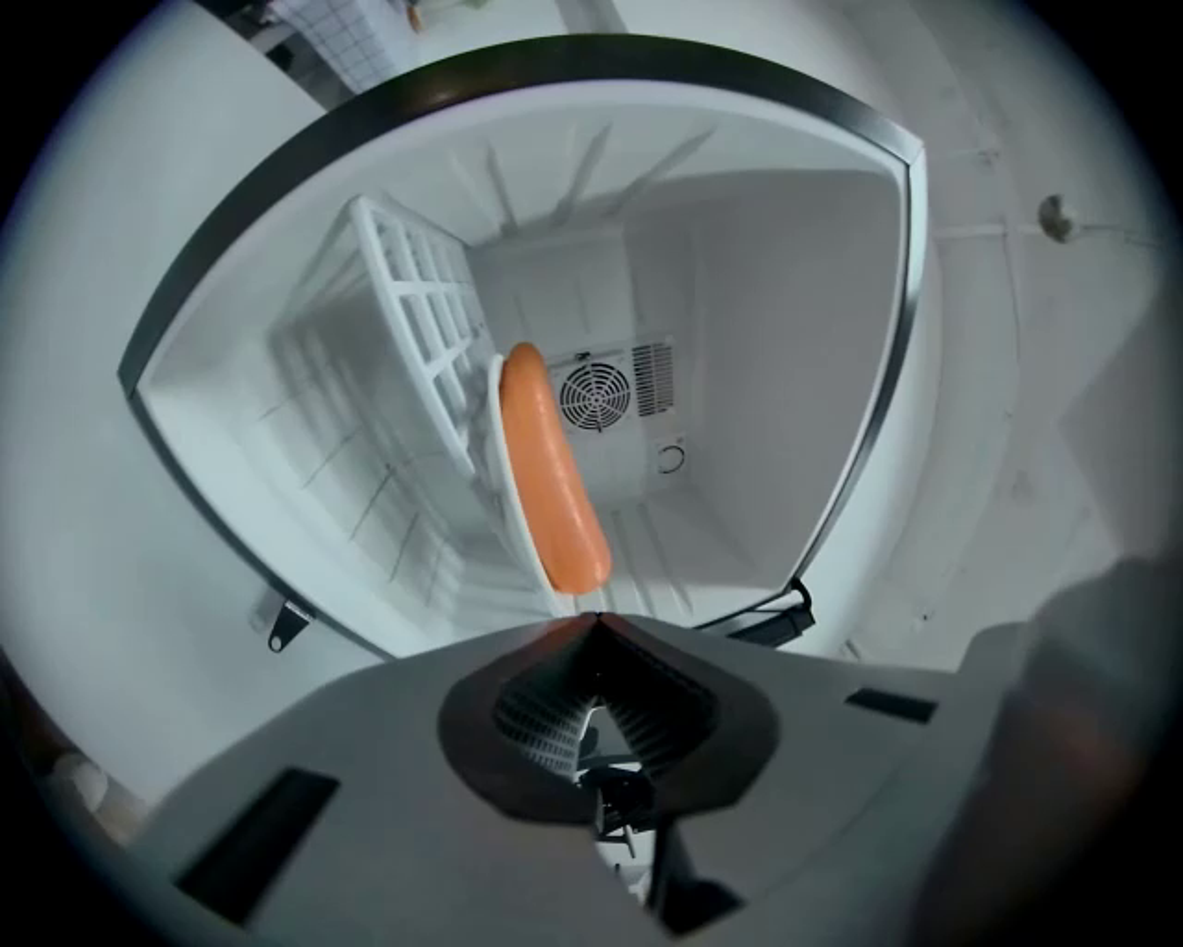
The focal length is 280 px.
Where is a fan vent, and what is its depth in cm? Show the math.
Position in the image: (594, 396)
Endpoints: (594, 363), (594, 430)
Apparent span = 430 - 363 = 67 px
Physical span: about 7.8 cm
Depth = focal length * physical span / apparent span = 280 * 7.8 / 67 = 32.6 cm
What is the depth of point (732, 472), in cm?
30.9
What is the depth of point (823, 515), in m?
0.19
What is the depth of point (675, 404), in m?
0.34
